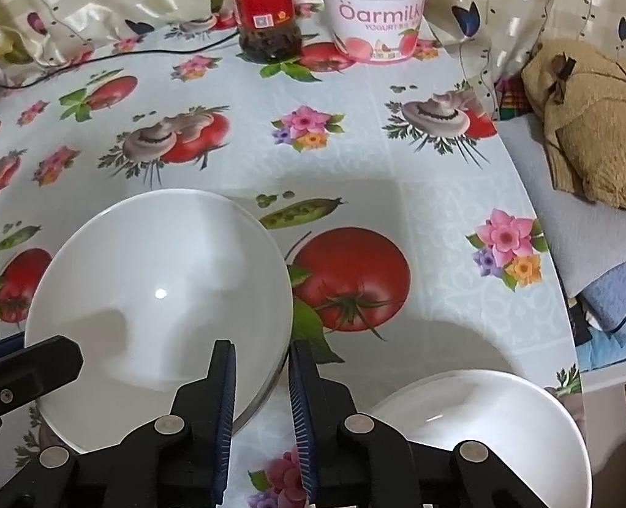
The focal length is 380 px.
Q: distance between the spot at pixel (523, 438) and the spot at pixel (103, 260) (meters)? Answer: approx 0.20 meters
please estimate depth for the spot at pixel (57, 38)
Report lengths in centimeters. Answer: 39 centimeters from the camera.
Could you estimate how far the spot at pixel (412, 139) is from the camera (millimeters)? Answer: That's 272 millimeters.
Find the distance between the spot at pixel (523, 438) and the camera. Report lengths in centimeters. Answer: Maybe 12 centimeters.
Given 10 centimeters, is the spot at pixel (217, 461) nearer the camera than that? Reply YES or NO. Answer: YES.
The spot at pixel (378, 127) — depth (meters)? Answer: The depth is 0.28 meters.
